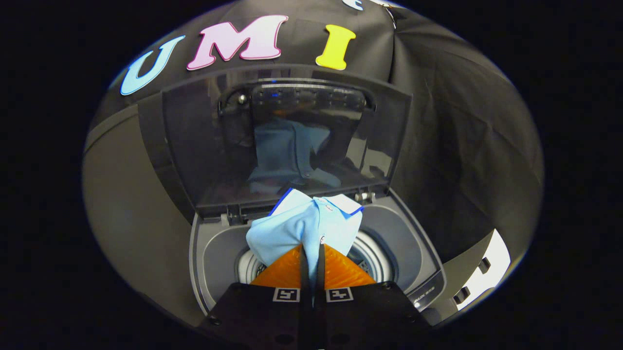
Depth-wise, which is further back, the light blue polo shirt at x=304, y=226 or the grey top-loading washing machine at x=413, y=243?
grey top-loading washing machine

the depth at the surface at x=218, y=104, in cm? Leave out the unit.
13.8

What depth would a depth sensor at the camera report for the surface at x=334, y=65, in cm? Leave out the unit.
49.4

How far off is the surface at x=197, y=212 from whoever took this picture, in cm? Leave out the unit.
20.3

